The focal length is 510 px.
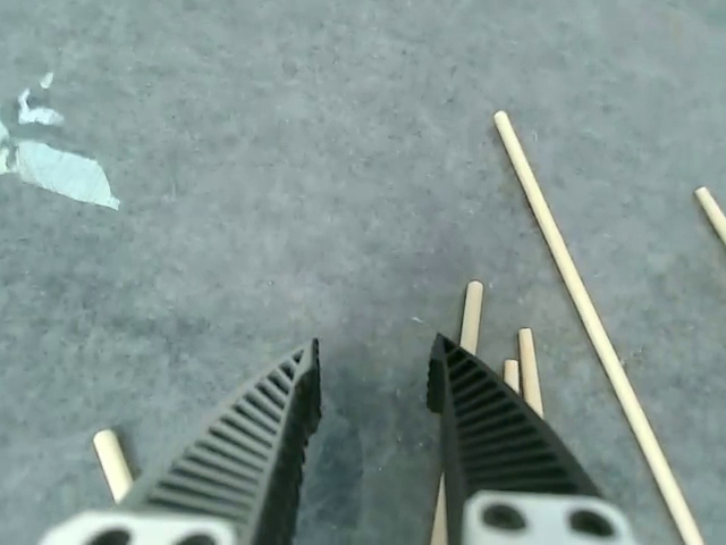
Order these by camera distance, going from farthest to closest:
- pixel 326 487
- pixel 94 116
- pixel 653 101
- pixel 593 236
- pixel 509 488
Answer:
pixel 653 101
pixel 593 236
pixel 94 116
pixel 326 487
pixel 509 488

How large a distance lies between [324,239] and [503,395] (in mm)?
100

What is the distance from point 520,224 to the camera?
0.690 feet

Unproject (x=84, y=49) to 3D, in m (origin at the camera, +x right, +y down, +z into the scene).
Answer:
(-0.106, -0.086, 0.197)

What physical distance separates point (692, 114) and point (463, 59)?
0.122m

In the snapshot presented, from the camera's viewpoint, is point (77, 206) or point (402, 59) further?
point (402, 59)

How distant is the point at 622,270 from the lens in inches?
8.36

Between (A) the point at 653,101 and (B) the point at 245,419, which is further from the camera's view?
(A) the point at 653,101

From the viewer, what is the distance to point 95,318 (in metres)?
0.162

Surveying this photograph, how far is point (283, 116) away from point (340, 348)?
0.096 metres

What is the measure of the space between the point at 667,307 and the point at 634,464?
67mm

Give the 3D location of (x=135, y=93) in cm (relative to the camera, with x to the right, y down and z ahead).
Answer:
(-8.5, -6.8, 19.5)

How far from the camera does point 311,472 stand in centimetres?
15.9

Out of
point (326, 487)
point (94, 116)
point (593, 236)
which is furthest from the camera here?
point (593, 236)

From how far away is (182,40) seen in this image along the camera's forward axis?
208mm

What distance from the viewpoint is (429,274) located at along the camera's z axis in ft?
0.633

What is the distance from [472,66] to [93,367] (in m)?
0.199

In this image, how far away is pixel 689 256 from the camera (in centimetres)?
22.3

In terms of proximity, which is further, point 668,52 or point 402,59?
point 668,52

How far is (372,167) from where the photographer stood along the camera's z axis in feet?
0.673

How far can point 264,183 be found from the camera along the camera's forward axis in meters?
0.192

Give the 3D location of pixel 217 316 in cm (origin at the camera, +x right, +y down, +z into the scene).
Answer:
(-4.8, 1.4, 17.0)

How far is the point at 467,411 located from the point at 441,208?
115 mm
